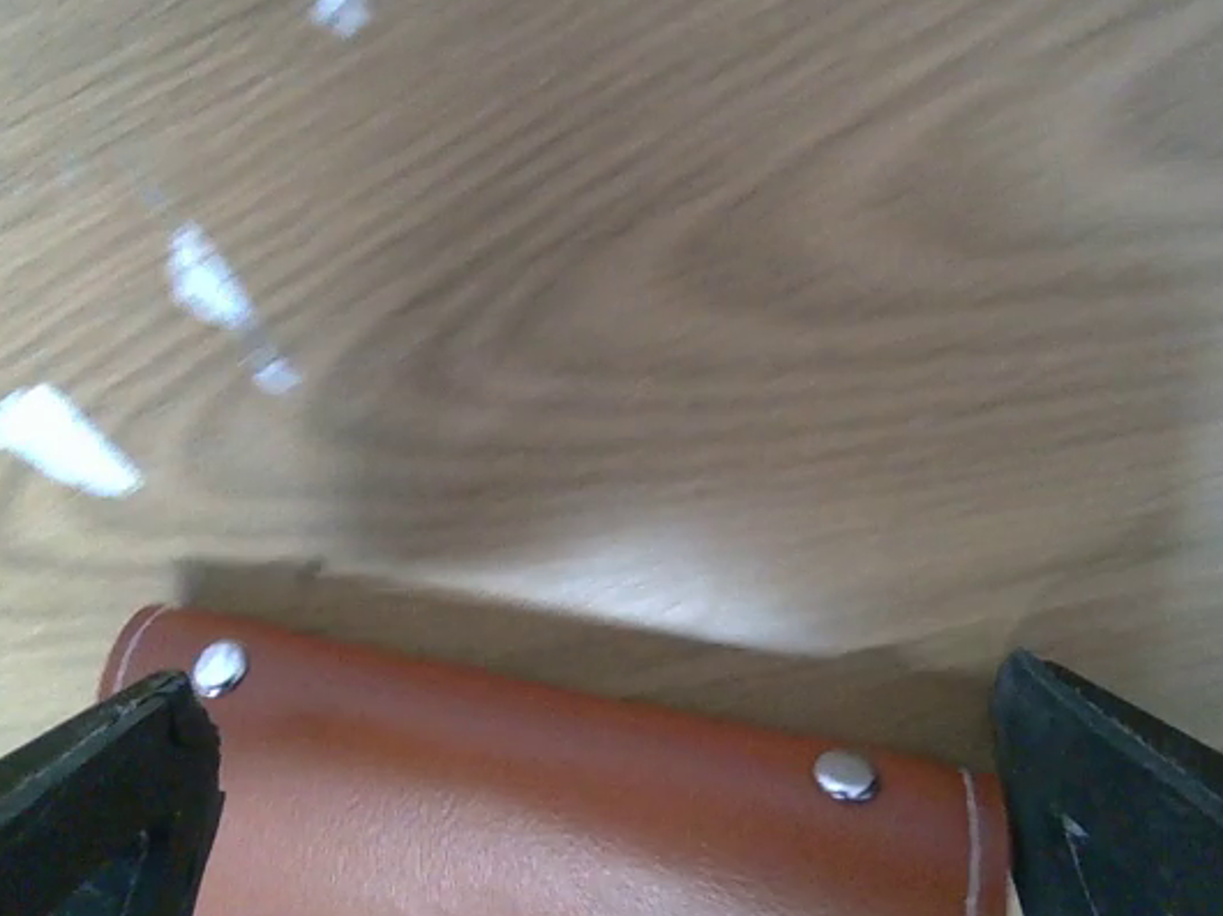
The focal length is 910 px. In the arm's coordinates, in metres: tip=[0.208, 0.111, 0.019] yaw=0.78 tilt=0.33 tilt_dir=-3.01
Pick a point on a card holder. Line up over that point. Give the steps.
Card holder: pixel (598, 820)
Spot straight below the gripper: (632, 659)
Offset right in the image ~ 0.000 m
Offset up in the image ~ -0.010 m
Image right, in the arm's axes = (cos(yaw), sin(yaw)) = (cos(0.78), sin(0.78)) = (0.711, 0.703)
Image up, in the arm's axes = (-sin(yaw), cos(yaw)) = (-0.703, 0.711)
Move = offset right * image right + offset up * image up = 0.000 * (0.711, 0.703) + (-0.010) * (-0.703, 0.711) = (0.007, -0.007) m
Goal = tip + move = (0.208, 0.111) + (0.007, -0.007) = (0.215, 0.104) m
Length of the move = sqrt(0.007**2 + (-0.007)**2) = 0.010 m
Lined up to begin with (within 0.02 m)? 0.010 < 0.02, so yes
